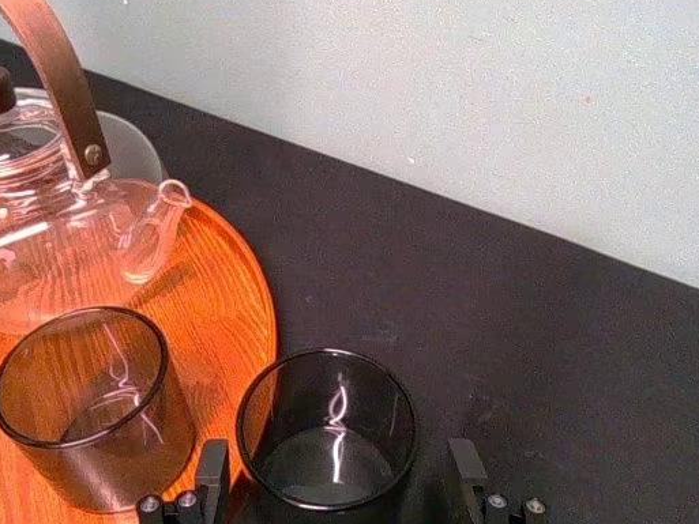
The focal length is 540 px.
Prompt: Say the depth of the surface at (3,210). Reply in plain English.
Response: The distance from the camera to the surface at (3,210) is 24.5 cm.

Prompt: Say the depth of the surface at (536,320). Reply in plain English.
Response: The distance from the camera to the surface at (536,320) is 30.3 cm.

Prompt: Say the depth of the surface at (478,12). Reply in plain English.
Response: The distance from the camera to the surface at (478,12) is 31.9 cm.

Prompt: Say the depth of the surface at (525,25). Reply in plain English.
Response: The distance from the camera to the surface at (525,25) is 30.9 cm.

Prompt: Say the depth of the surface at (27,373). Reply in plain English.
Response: The distance from the camera to the surface at (27,373) is 20.8 cm.

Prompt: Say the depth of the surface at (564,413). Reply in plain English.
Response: The distance from the camera to the surface at (564,413) is 25.8 cm.

